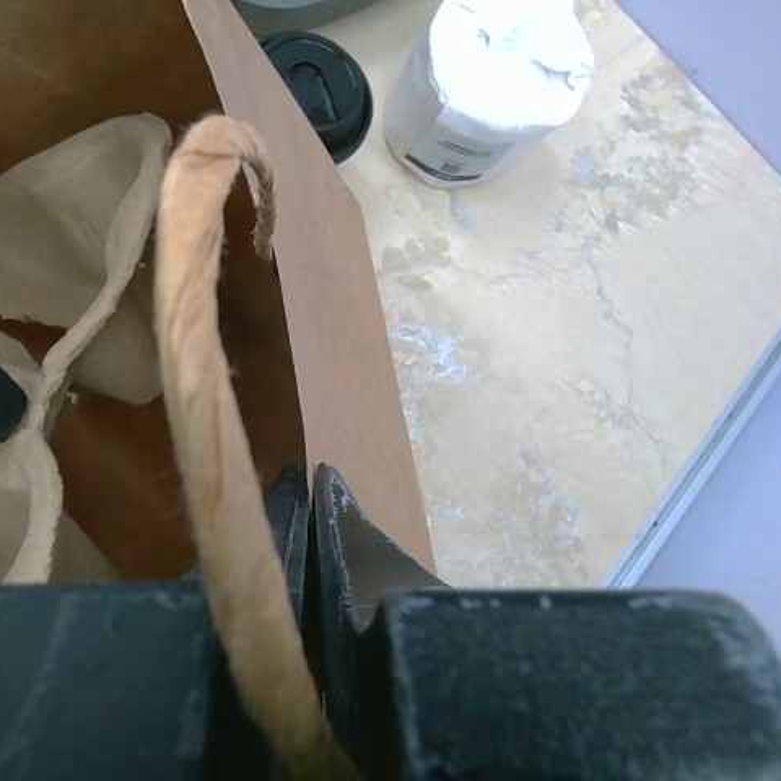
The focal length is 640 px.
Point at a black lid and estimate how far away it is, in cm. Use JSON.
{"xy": [324, 77], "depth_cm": 39.0}
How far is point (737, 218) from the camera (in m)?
0.574
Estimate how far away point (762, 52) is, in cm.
52.6
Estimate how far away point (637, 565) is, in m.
0.536
